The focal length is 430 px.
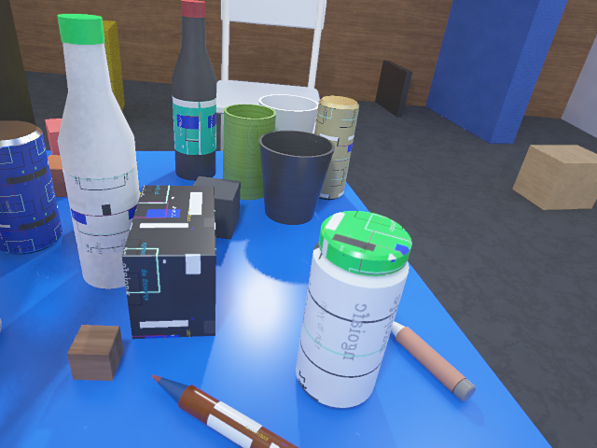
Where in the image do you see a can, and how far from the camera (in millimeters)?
(341, 133), 552 millimeters

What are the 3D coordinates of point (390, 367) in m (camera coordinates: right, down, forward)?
(0.075, 0.118, 0.354)

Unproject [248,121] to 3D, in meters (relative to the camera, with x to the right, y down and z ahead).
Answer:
(-0.062, -0.126, 0.523)

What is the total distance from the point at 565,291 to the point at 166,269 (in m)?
1.64

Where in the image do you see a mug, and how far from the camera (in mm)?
[245,146], 539 mm

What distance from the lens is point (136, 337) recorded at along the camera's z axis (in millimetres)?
345

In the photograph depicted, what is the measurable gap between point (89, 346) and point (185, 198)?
150 millimetres

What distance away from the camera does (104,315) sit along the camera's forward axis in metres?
0.37

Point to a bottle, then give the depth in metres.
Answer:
(96,154), 0.328 metres

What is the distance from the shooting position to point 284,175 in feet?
1.61

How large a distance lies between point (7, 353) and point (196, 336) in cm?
14.4

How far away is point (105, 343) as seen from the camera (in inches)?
11.92

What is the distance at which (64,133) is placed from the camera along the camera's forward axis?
326 mm

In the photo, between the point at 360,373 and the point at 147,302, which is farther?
the point at 147,302

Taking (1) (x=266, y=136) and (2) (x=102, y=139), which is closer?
(2) (x=102, y=139)

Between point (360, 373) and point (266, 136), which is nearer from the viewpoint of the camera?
point (360, 373)

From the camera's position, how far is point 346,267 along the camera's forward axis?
0.827 ft

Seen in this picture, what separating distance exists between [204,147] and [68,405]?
385mm

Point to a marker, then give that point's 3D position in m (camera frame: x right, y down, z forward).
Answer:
[434, 362], at (0.108, 0.111, 0.346)

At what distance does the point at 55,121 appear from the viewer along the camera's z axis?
600 mm

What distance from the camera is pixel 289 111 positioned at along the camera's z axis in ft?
1.94
